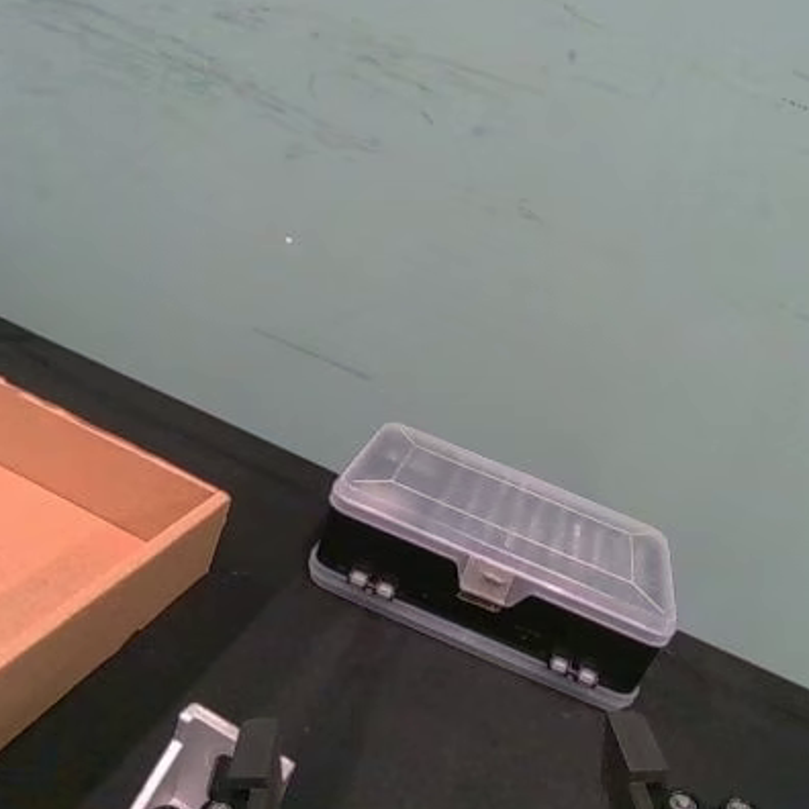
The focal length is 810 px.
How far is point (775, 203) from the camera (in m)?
0.574
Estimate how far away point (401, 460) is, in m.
0.382
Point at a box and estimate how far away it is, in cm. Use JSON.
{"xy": [454, 544], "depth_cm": 33.7}
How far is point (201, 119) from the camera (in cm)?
70.0
